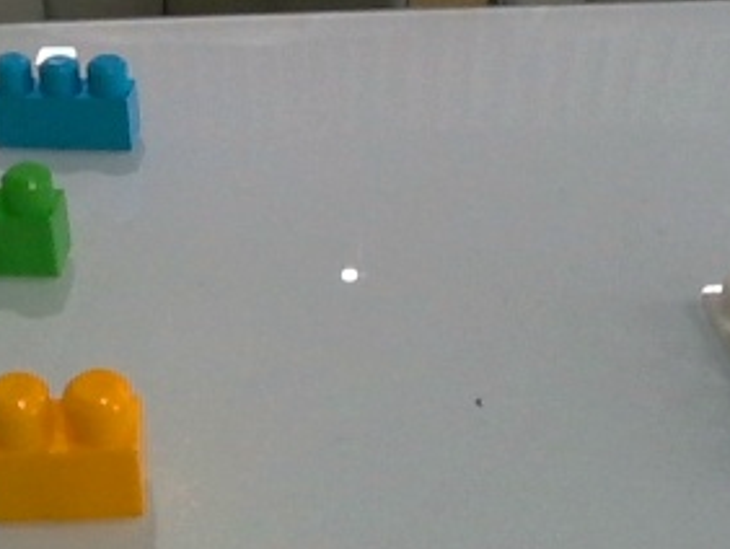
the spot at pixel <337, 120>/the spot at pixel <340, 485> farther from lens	The spot at pixel <337, 120>.
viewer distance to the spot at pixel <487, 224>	616mm.
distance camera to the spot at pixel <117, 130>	652mm.
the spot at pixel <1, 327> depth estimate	512mm.
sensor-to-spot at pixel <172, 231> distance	591mm.
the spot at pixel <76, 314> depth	523mm.
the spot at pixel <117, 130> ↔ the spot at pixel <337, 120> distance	157mm.
